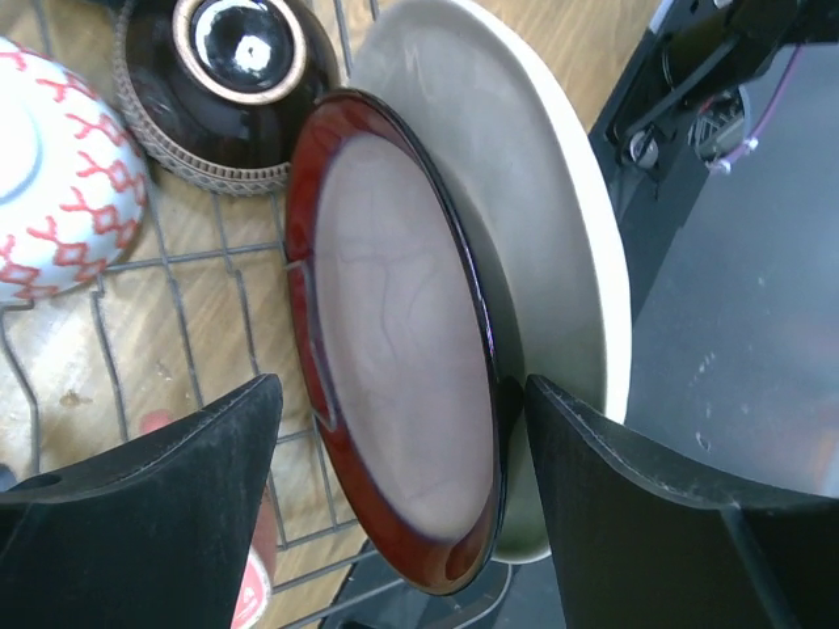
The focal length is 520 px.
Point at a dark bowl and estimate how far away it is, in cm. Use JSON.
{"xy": [223, 79], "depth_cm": 21.6}
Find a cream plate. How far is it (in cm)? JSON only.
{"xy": [493, 118], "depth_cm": 12.1}
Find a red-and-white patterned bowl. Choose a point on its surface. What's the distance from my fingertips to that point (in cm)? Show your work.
Where the fingertips would meet: at (401, 385), depth ≈ 14.9 cm
Red-and-white patterned bowl: at (74, 176), depth ≈ 20.9 cm
Forward = object depth - fingertip depth = 20.9 - 14.9 = 6.0 cm
Right of the fingertips ≈ -13.7 cm
Down from the fingertips ≈ -7.8 cm
Total distance = √(forward² + right² + down²) = √(6.0² + (-13.7)² + (-7.8)²) = 16.9 cm
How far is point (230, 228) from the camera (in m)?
0.297
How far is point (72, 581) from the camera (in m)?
0.062
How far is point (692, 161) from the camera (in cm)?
45.9
